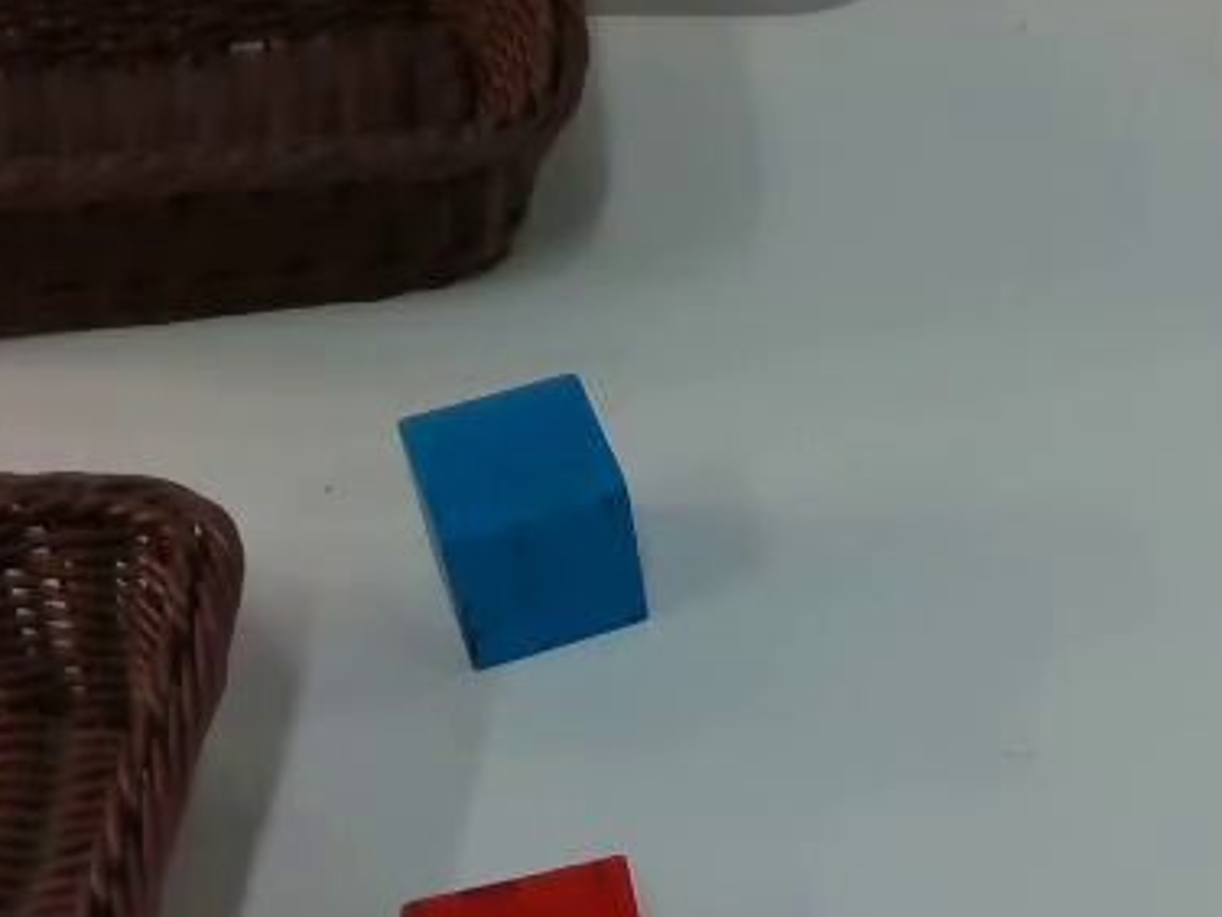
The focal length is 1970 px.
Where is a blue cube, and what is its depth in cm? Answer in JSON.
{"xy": [524, 495], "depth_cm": 48.5}
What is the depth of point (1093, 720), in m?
0.498
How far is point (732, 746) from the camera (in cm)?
49.7
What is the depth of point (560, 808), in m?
0.488
